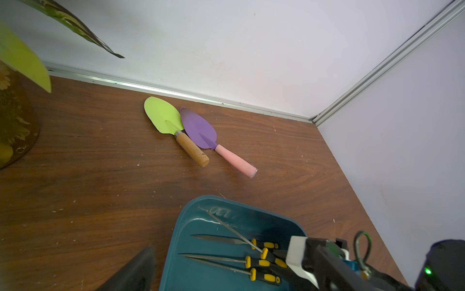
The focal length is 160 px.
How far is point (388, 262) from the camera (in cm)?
50.5
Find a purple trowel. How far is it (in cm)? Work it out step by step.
Pixel: (201, 131)
Endpoints: (180, 112), (244, 174)
Size in pixels = sqrt((244 - 180)**2 + (174 - 112)**2) = 89 px
Actual size ~ 19.4 cm
Distance = focal length * actual size / size in pixels = 160 * 19.4 / 89 = 34.9 cm
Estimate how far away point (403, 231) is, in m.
0.527
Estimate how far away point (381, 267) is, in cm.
47.8
